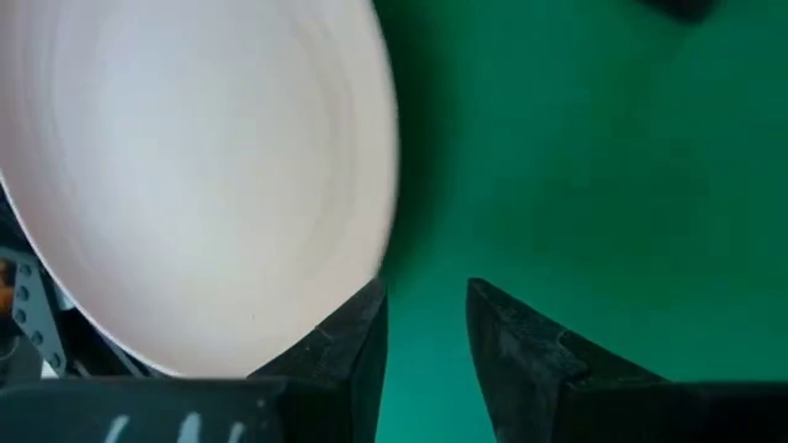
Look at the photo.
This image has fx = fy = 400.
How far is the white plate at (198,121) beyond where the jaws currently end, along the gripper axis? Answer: 0.076 meters forward.
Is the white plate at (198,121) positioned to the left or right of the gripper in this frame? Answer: Left, I think.
